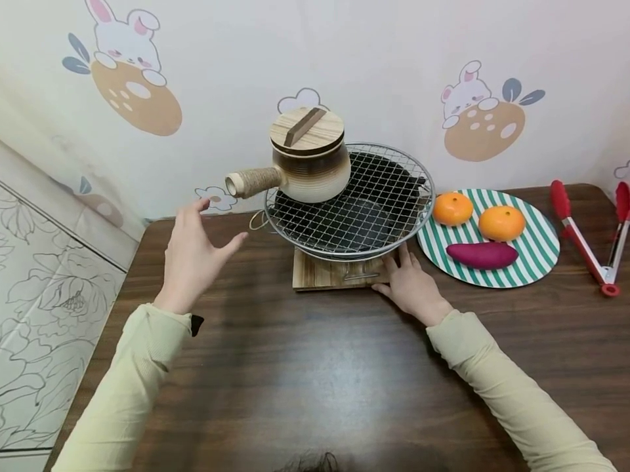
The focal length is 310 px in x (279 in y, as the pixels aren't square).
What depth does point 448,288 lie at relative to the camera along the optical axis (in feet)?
1.701

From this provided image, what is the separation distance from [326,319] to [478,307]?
255mm

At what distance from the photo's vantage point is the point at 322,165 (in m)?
0.420

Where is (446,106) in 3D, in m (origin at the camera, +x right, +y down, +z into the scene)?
(0.219, -0.239, 0.502)

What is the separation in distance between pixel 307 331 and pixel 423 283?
0.699 feet

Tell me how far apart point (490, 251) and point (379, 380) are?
0.968 feet

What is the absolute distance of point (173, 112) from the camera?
0.481 metres

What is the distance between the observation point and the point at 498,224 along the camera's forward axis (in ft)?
1.745

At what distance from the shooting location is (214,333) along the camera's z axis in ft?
1.766

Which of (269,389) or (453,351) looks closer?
(453,351)

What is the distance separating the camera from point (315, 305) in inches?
21.62

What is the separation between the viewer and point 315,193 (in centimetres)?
44.1

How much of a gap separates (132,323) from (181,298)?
53 millimetres

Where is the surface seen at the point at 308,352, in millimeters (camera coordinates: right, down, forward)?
(-11, 211, 500)

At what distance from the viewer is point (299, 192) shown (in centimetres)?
43.8

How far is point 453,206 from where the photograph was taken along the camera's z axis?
22.43 inches

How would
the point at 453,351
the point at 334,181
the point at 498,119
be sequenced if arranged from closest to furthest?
the point at 453,351 < the point at 334,181 < the point at 498,119

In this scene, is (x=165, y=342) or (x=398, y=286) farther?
(x=398, y=286)

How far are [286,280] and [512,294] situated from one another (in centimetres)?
39.6

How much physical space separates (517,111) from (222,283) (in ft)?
2.024

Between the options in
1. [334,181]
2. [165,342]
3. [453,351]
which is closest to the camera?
[165,342]

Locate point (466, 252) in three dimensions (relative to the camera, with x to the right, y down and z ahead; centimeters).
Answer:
(25.7, 3.2, 50.8)
